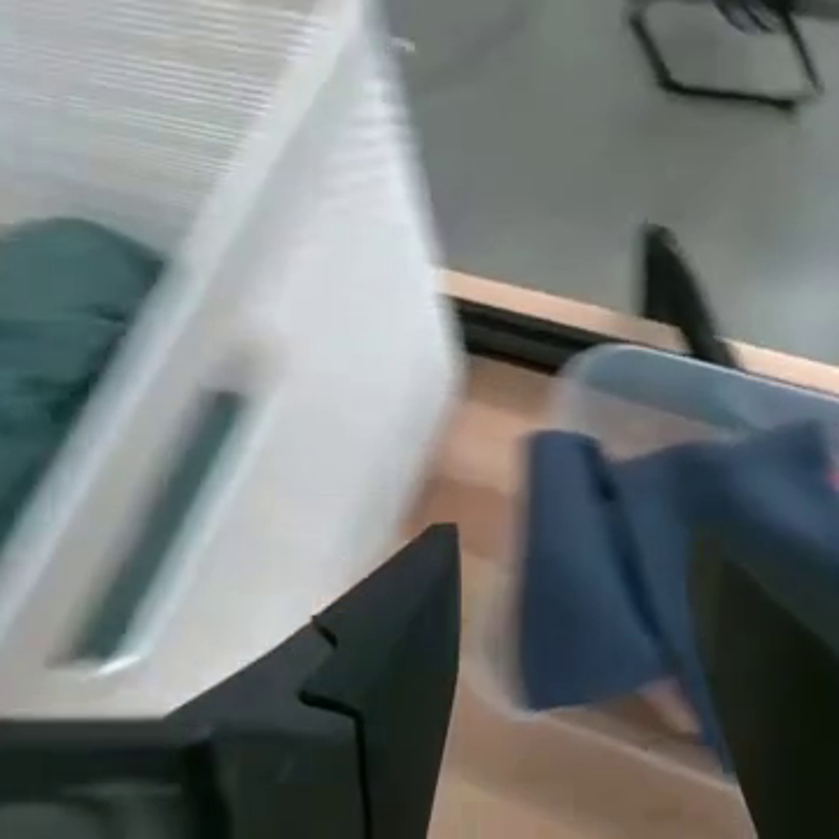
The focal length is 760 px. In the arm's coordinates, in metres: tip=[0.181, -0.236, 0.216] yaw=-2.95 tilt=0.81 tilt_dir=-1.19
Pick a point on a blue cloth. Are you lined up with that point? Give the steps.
Blue cloth: pixel (616, 513)
Where the gripper would land if lowered vertically: (640, 673)
Offset right in the image ≈ -0.006 m
Offset up in the image ≈ 0.059 m
Image right, in the arm's axes = (cos(yaw), sin(yaw)) = (cos(-2.95), sin(-2.95)) = (-0.982, -0.190)
Image up, in the arm's axes = (-sin(yaw), cos(yaw)) = (0.190, -0.982)
Move = offset right × image right + offset up × image up = -0.006 × (-0.982, -0.190) + 0.059 × (0.190, -0.982) = (0.017, -0.057) m
New position = tip + move = (0.181, -0.236) + (0.017, -0.057) = (0.198, -0.293) m
Distance to move = √(0.017² + (-0.057)²) = 0.059 m
Lined up (within 0.02 m)? 0.059 ≥ 0.02, so no
